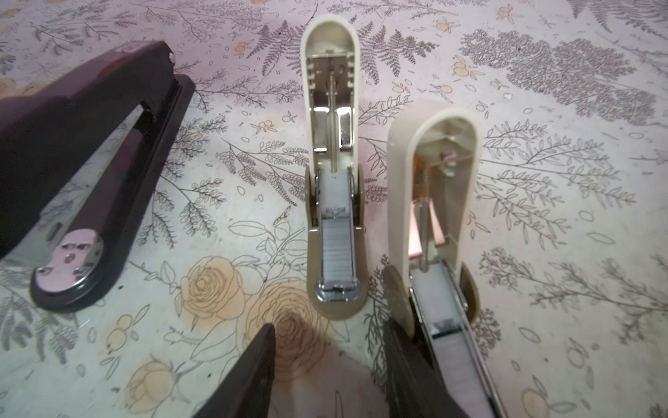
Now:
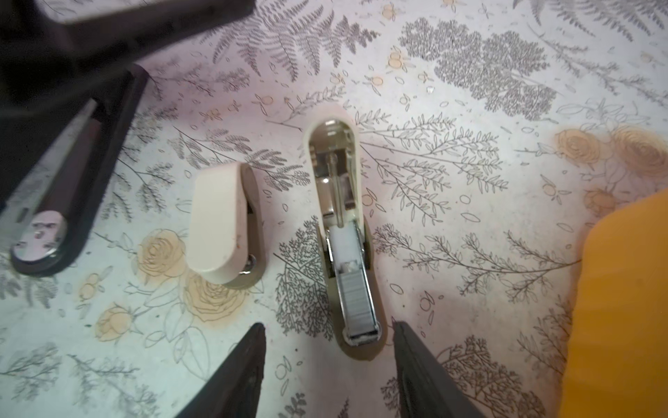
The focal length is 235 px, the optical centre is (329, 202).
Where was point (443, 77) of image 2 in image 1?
[518, 84]
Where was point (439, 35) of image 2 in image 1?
[503, 44]
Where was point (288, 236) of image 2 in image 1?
[373, 264]
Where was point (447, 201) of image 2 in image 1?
[565, 219]
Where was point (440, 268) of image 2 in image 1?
[582, 305]
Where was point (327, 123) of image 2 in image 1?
moved
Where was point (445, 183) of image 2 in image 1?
[556, 197]
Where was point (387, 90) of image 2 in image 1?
[459, 98]
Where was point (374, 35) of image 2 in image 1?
[432, 46]
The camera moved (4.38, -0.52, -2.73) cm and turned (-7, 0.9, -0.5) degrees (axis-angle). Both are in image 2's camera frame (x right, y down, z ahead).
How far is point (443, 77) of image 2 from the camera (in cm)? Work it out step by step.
In image 1: (518, 84)
Lens distortion: small, but non-square pixels can throw off triangulation
Estimated depth ≈ 18.7 cm
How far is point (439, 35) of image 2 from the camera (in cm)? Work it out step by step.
In image 1: (503, 44)
Lens distortion: small, but non-square pixels can throw off triangulation
Estimated depth ≈ 20.5 cm
